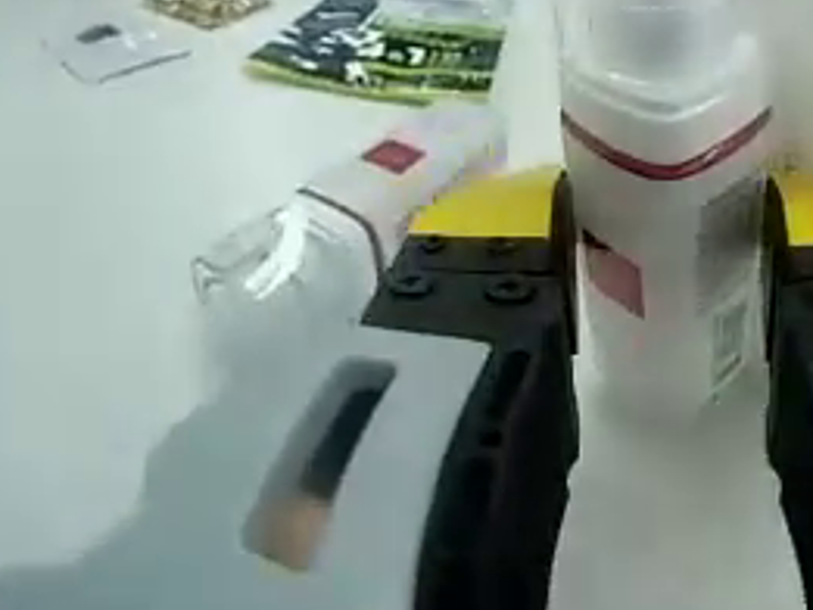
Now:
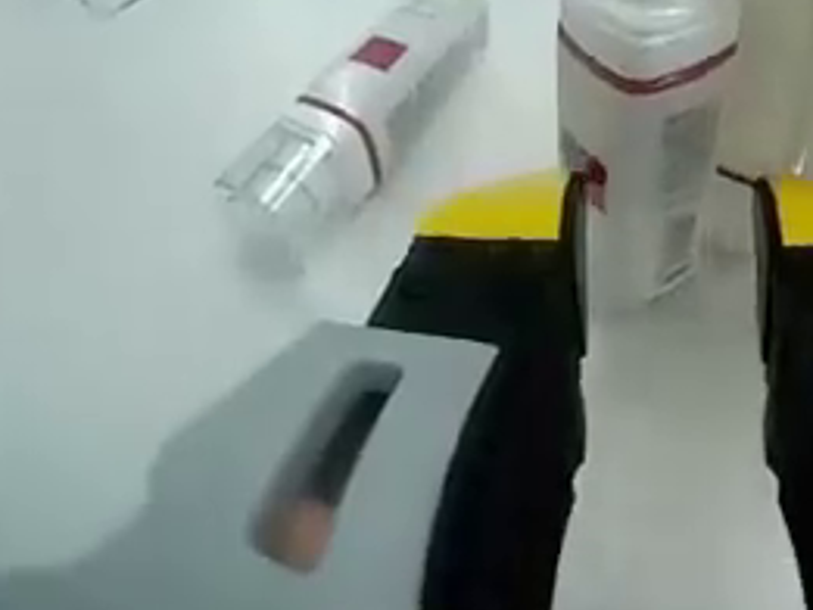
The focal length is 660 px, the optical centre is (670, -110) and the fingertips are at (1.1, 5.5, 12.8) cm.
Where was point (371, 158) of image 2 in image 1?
[376, 259]
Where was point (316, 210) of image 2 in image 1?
[308, 303]
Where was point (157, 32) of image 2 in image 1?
[142, 111]
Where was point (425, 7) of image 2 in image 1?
[437, 124]
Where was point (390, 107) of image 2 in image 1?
[401, 212]
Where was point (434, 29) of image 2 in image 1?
[450, 142]
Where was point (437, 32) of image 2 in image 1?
[454, 145]
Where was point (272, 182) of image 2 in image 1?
[260, 269]
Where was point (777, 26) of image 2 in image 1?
out of view
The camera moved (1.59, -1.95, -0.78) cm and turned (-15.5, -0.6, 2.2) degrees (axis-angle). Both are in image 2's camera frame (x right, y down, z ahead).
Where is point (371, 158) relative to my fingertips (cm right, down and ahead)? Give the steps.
In image 1: (376, 259)
Lens distortion: too large to triangulate
Depth ≈ 15.9 cm
Right of the camera ≈ -8.3 cm
Down from the camera ≈ 7.5 cm
From the fingertips = (right, down, depth) - fingertips = (-8.3, 7.5, 15.9) - (1.1, 5.5, 12.8) = (-9.4, 2.0, 3.1) cm
Between the fingers? no
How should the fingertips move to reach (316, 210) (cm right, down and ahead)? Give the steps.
In image 1: (308, 303)
Lens distortion: too large to triangulate
Depth ≈ 13.6 cm
Right of the camera ≈ -9.1 cm
Down from the camera ≈ 8.2 cm
From the fingertips = (right, down, depth) - fingertips = (-9.1, 8.2, 13.6) - (1.1, 5.5, 12.8) = (-10.2, 2.7, 0.8) cm
Between the fingers? no
